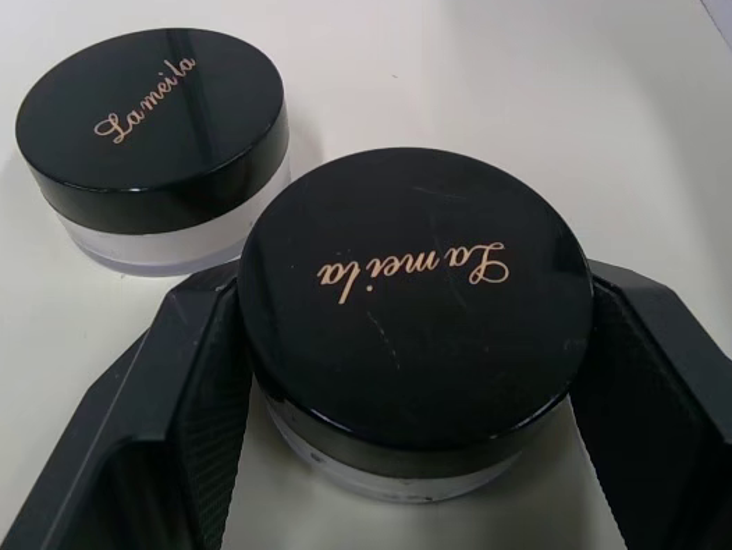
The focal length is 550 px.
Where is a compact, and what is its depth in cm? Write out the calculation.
Location: (152, 135)
Edge pixels: (31, 166), (287, 138)
Span in the image = sqrt((287 - 31)**2 + (166 - 138)**2) = 258 px
Actual span ~ 4.6 cm
Distance = focal length * actual span / span in the image = 550 * 4.6 / 258 = 9.8 cm
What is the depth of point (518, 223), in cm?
8.3
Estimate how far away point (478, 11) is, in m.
0.184
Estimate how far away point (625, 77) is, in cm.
16.2
